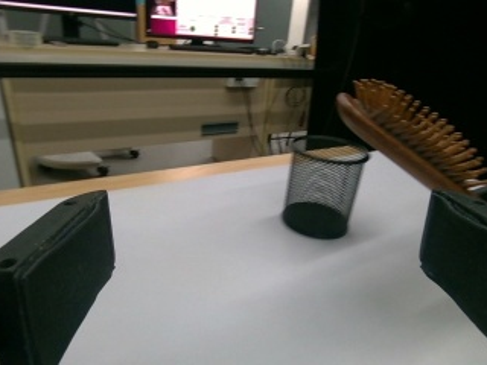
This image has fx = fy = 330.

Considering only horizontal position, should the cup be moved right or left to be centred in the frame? left
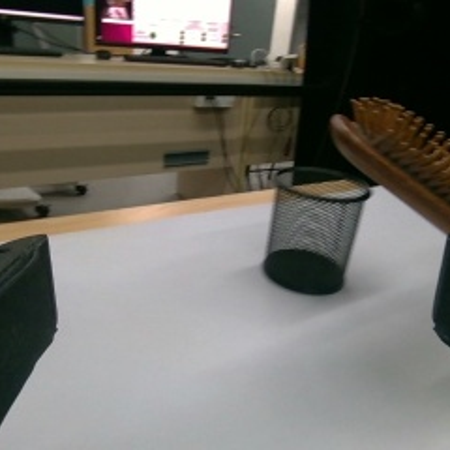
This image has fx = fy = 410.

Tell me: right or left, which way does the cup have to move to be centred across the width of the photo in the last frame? left
